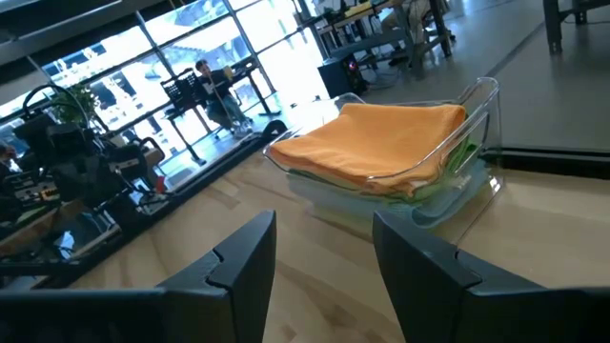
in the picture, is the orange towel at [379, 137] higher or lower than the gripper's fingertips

Higher

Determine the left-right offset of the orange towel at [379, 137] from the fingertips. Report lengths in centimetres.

Right by 8.0 cm

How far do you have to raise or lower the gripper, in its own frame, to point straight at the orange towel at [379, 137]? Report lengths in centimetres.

Down by 3.8 cm

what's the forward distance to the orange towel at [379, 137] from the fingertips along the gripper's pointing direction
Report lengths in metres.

~0.266 m

